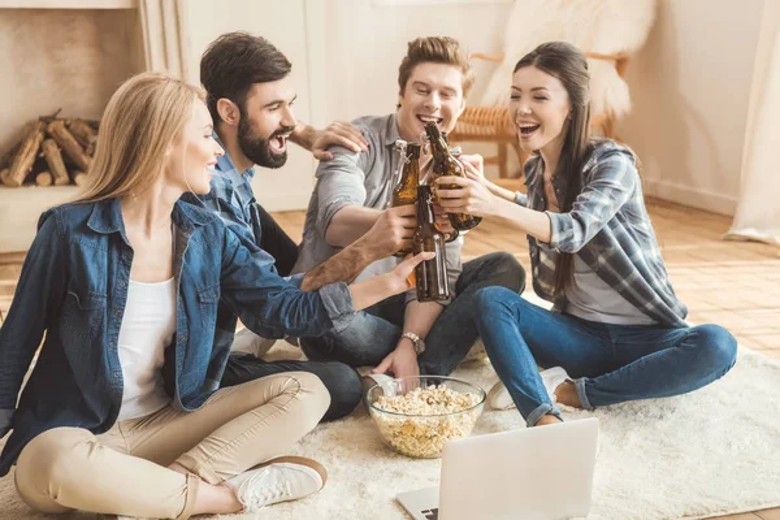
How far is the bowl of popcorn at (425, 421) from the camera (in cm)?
181.7
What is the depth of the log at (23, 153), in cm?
403.9
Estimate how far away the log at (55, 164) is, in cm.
405.9
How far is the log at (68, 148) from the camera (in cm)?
410.9
